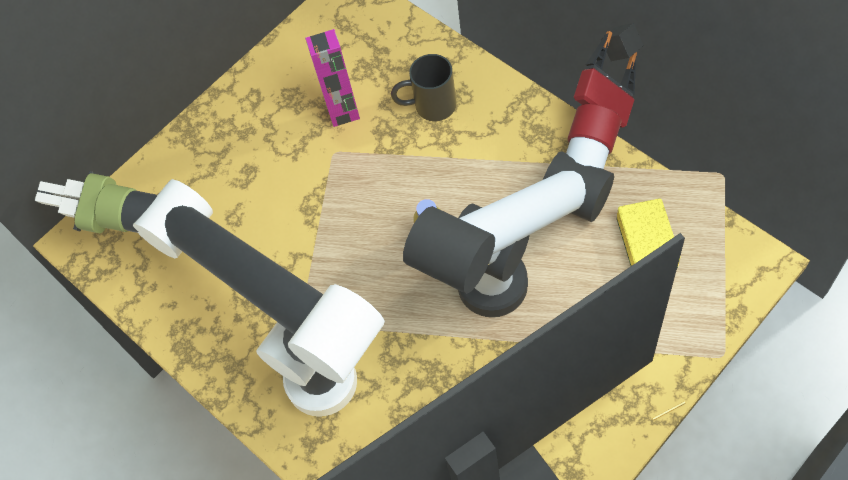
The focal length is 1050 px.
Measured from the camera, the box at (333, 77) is 167 cm away.
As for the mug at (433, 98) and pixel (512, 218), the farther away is the mug at (433, 98).
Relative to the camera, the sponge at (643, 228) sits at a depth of 160 cm.
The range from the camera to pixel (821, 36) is 165 cm.
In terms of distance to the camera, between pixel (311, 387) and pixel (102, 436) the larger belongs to pixel (102, 436).
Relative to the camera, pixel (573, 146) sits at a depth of 163 cm.
